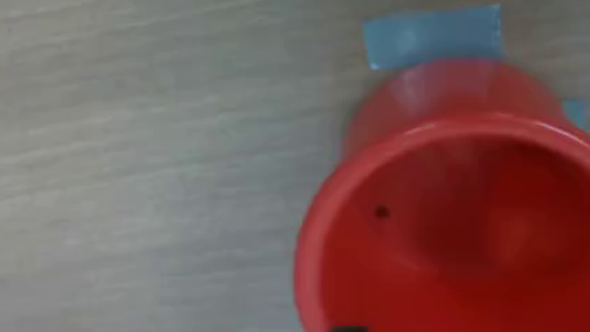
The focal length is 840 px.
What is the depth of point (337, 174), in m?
0.20
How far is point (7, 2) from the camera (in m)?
0.27
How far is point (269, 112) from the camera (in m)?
0.28
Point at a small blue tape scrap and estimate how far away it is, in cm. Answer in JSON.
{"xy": [405, 37], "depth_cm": 27.1}
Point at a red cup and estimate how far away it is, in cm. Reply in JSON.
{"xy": [476, 230], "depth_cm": 28.2}
